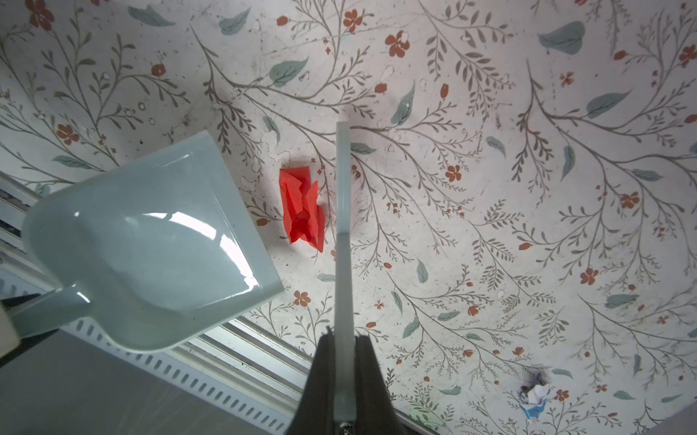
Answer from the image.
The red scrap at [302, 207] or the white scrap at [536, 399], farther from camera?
the white scrap
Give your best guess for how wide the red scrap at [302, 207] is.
about 3.5 centimetres
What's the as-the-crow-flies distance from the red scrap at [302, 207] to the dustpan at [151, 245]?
about 11.9 centimetres
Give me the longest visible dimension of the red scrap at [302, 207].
about 6.2 centimetres
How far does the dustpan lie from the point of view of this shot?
about 19.0 centimetres
